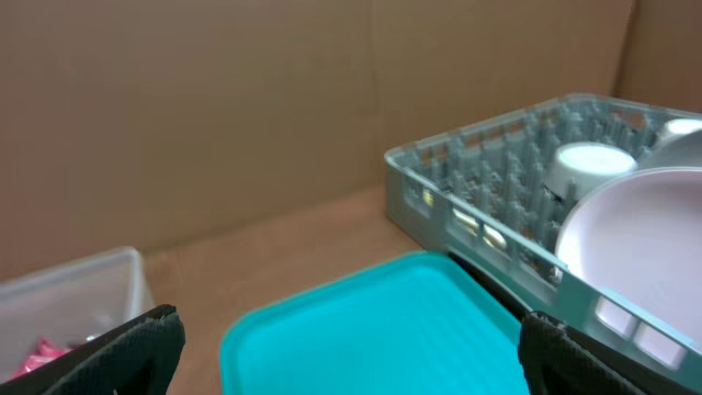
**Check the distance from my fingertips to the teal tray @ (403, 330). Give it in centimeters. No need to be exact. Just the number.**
33

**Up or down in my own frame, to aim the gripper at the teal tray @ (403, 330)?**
down

